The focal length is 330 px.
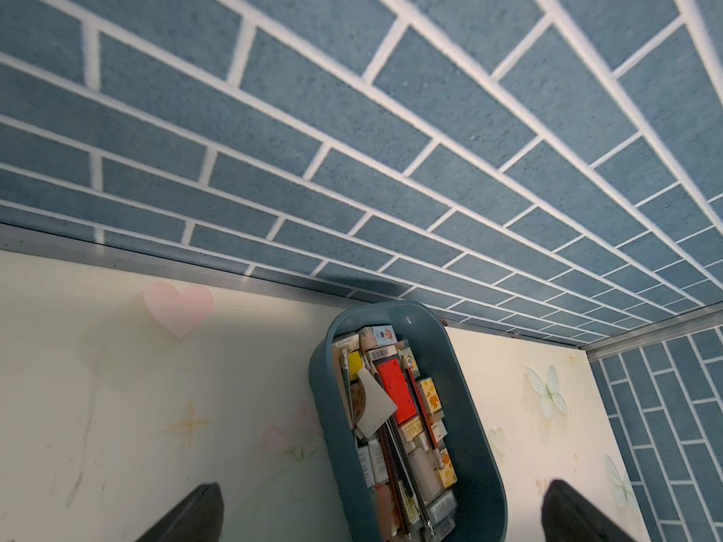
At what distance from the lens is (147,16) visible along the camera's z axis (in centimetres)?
16.1

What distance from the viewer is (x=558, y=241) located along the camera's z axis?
35.1cm

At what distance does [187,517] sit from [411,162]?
22.0 centimetres

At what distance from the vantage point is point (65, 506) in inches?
8.49

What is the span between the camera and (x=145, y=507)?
9.22 inches

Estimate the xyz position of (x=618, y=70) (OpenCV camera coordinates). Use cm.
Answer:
(14.9, -10.8, 19.3)

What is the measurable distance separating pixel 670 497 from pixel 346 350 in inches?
28.30

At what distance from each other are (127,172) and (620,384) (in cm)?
87.9

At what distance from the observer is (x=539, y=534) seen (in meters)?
0.413

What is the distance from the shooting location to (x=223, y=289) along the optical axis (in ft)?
1.091

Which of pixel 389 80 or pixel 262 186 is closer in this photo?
pixel 389 80

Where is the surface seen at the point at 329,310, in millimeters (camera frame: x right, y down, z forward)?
(-35, 45, 385)

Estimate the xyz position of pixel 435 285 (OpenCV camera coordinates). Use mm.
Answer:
(94, 20, 418)

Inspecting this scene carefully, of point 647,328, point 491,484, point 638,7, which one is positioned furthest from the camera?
point 647,328

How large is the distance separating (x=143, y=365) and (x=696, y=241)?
59.4 cm

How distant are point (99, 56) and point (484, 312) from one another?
1.589 ft

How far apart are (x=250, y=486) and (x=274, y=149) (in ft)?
0.805

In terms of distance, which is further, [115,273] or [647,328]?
[647,328]

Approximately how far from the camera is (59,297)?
0.872 ft

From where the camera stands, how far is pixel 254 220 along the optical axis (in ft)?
0.924

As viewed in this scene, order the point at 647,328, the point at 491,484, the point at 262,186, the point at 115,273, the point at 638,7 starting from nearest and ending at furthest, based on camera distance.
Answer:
the point at 638,7 < the point at 262,186 < the point at 115,273 < the point at 491,484 < the point at 647,328

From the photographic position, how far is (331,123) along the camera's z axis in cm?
21.1
